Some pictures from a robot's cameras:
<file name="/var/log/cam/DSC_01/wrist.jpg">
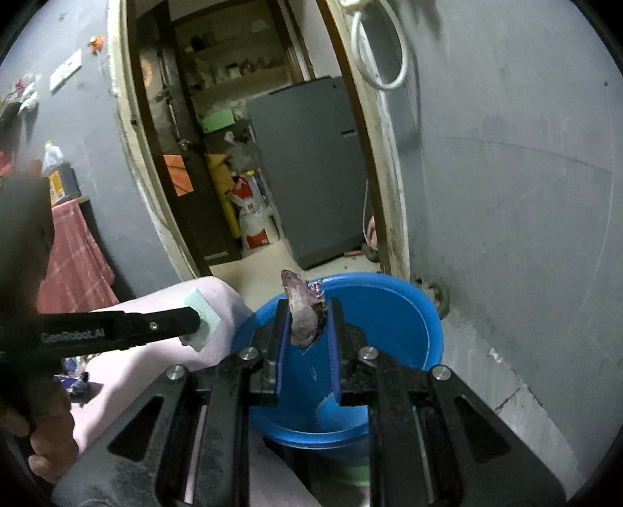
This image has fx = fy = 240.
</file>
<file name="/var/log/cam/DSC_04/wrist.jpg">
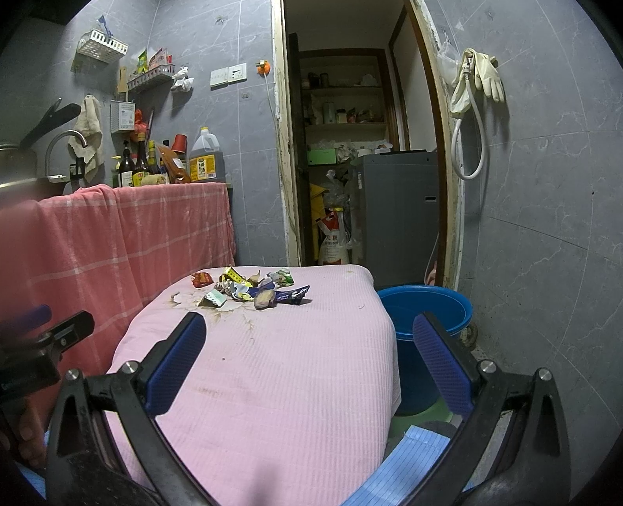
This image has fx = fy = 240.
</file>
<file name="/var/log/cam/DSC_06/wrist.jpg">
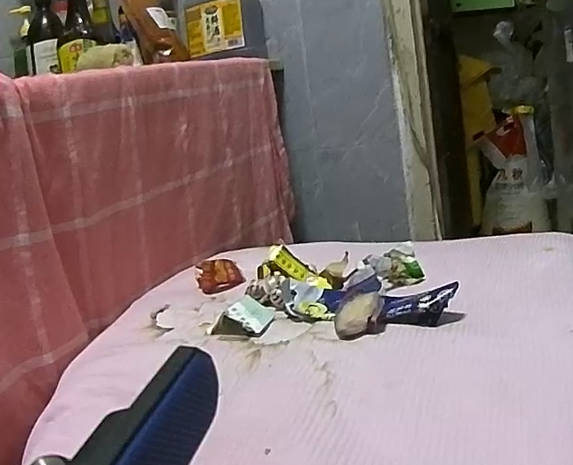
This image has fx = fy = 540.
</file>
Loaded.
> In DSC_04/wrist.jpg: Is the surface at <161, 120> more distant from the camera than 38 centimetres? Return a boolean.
True
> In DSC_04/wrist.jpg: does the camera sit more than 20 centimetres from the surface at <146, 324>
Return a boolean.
True
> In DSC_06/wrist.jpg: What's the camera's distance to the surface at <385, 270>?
Approximately 48.8 centimetres.
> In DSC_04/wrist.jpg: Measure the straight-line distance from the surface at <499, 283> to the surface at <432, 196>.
Approximately 68.7 centimetres.
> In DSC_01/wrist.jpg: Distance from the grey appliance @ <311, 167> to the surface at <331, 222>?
Approximately 27.8 centimetres.
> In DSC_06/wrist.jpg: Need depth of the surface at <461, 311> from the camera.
Approximately 40.5 centimetres.
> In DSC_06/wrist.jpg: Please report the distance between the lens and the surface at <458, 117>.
Approximately 171.3 centimetres.
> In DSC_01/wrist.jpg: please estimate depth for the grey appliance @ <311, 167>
Approximately 100.1 centimetres.
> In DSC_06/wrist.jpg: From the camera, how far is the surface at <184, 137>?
Approximately 69.0 centimetres.
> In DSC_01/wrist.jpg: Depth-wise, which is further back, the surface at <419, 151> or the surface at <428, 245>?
The surface at <428, 245>.
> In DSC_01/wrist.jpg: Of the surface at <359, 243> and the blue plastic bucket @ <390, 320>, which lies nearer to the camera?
The blue plastic bucket @ <390, 320>.
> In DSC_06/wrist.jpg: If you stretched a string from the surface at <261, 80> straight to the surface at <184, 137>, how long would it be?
Approximately 25.2 centimetres.
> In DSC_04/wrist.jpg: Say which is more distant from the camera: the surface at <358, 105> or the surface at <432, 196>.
The surface at <358, 105>.
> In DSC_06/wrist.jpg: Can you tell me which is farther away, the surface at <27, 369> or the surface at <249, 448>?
The surface at <27, 369>.
